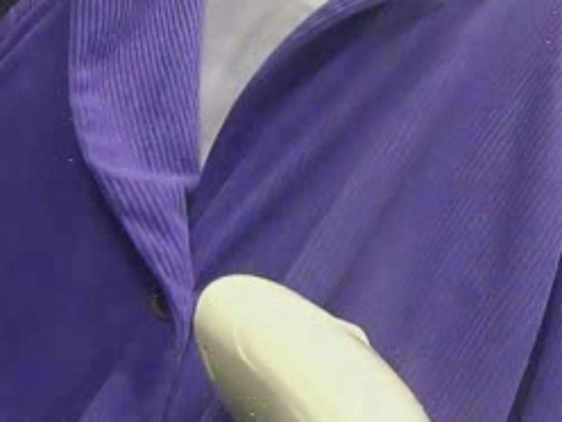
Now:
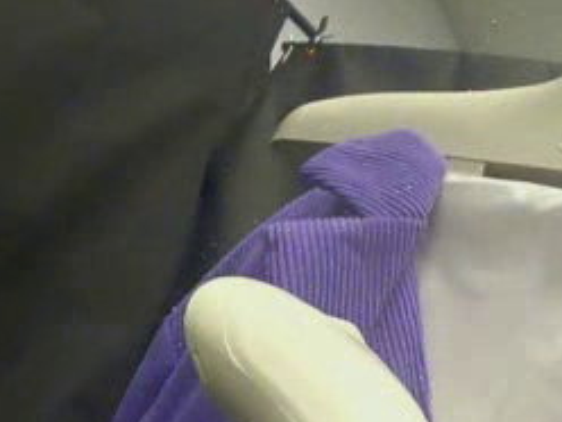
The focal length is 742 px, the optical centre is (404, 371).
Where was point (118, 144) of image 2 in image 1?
out of view
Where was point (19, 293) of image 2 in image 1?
out of view
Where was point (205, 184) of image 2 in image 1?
out of view
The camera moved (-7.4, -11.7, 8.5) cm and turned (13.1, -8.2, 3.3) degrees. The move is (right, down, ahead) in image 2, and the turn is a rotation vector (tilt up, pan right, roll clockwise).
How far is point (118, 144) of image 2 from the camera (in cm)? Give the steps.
In image 1: out of view, so can't triangulate
Estimated depth ≈ 88.2 cm
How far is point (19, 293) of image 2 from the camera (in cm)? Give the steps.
In image 1: out of view, so can't triangulate
Estimated depth ≈ 77.9 cm
